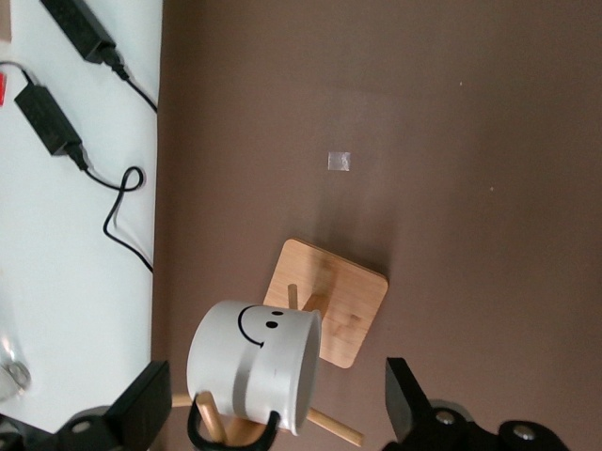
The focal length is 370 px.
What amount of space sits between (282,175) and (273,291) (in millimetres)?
175

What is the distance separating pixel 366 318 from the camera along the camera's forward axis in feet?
1.717

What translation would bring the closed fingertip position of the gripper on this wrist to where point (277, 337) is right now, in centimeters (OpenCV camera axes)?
(-0.8, 1.2, 8.5)

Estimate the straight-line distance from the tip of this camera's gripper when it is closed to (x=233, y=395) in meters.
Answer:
0.092

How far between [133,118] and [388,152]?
38.6cm

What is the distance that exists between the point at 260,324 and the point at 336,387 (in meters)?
0.371

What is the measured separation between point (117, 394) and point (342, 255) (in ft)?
1.765

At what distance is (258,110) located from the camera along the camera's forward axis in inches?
19.72

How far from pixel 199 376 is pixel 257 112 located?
36.8 cm

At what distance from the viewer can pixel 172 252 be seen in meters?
0.591

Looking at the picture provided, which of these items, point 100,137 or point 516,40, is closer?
point 516,40

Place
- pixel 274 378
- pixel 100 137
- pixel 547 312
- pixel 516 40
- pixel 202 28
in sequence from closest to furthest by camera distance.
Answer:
1. pixel 274 378
2. pixel 516 40
3. pixel 547 312
4. pixel 202 28
5. pixel 100 137

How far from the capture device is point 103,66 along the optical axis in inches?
21.39

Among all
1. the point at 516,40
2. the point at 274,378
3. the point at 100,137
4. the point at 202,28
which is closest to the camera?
the point at 274,378

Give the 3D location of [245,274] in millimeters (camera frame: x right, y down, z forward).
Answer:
(-91, 70, 566)

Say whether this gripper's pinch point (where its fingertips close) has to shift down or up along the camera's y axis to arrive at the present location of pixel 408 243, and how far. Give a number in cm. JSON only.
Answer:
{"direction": "up", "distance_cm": 4.3}

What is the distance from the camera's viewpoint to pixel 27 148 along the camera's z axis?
2.030 ft

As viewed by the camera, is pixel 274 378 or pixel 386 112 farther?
pixel 386 112

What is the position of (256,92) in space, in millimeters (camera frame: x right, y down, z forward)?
(-65, -187, 496)

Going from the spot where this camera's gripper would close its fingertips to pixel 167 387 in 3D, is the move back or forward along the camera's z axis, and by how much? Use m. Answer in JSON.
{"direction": "back", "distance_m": 0.018}

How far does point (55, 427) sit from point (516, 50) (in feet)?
3.467

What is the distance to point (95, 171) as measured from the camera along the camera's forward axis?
59.4 cm

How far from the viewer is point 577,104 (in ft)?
1.328

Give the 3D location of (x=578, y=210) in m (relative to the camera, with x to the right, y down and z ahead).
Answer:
(0.325, -0.022, 0.428)

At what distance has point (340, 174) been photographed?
49.2cm

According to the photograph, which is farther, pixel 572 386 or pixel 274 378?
pixel 572 386

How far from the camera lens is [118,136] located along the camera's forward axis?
0.567 m
